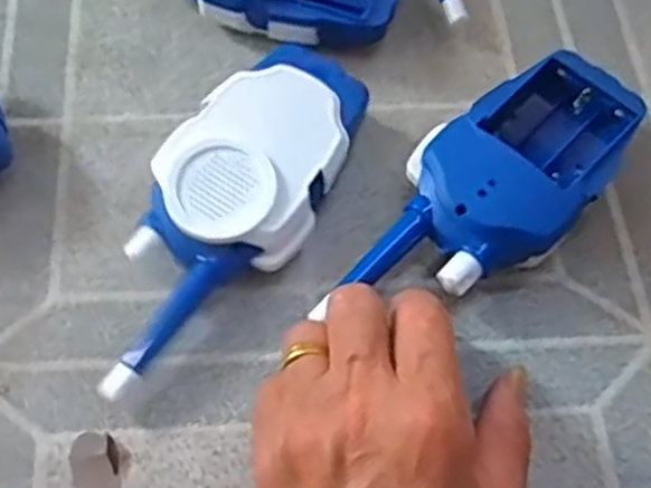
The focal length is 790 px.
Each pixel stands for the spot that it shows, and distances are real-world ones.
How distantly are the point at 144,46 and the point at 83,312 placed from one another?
138 mm

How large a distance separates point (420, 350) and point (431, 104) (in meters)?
0.149

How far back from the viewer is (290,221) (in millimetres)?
306

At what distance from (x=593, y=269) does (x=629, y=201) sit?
4.0cm

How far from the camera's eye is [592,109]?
0.350 metres

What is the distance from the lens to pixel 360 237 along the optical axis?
13.41 inches

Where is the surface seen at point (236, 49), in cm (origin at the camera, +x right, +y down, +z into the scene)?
(-4.4, -9.4, 37.6)

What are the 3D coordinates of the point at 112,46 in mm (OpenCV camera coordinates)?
(-104, -96, 372)

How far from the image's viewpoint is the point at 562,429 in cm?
31.0

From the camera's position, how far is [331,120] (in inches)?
12.79

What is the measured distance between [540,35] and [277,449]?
25.1cm

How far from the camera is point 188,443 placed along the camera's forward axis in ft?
0.963

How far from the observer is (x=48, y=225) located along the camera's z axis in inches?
12.89

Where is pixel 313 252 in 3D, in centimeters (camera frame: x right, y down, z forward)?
(-0.6, 0.4, 33.7)

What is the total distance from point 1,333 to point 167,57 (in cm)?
15.2

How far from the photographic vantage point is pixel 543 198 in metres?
0.316

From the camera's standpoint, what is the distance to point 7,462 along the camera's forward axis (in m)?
0.285
